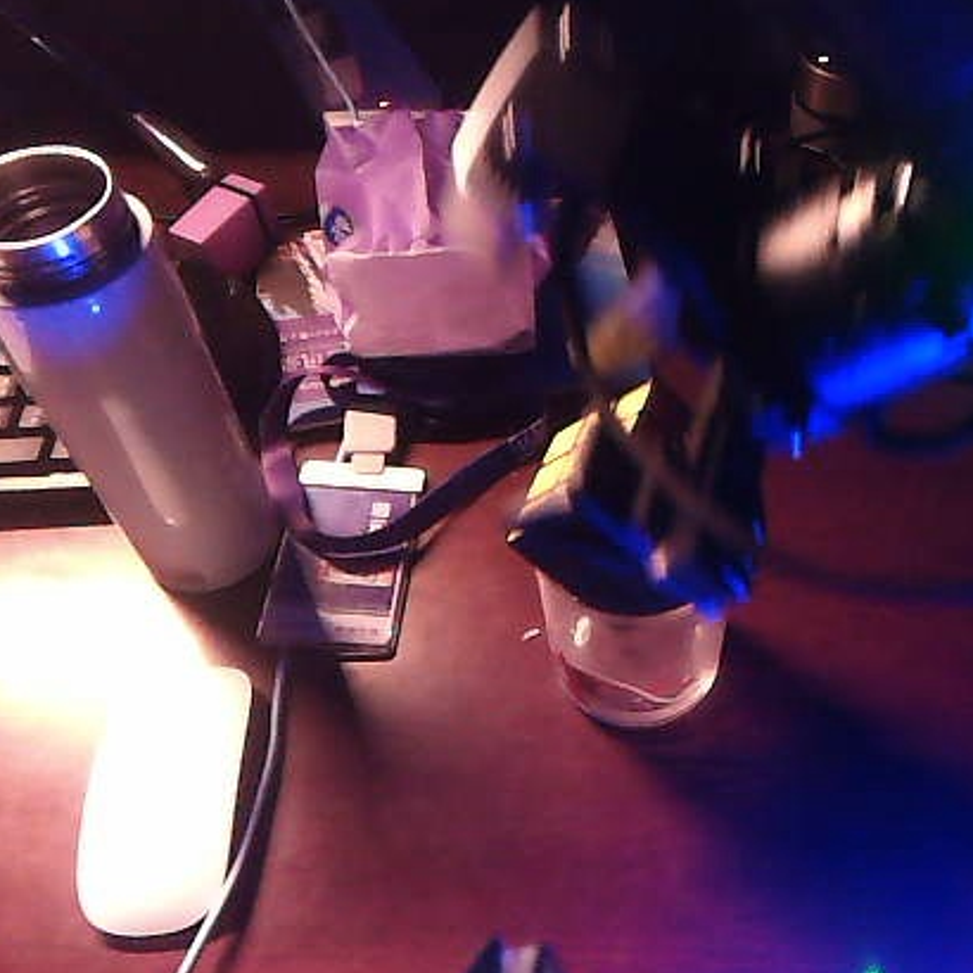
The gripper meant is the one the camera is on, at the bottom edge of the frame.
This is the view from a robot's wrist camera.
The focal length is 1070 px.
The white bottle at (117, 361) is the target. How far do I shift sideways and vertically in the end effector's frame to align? It's 17.6 centimeters to the left and 5.8 centimeters down.
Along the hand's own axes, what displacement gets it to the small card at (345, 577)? Using the gripper's own axes, the move from the fingertips to the small card at (345, 577) is 12.3 centimeters to the left, 18.5 centimeters down and 36.5 centimeters forward.
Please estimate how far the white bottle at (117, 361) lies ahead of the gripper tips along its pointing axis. Approximately 30.6 centimeters.
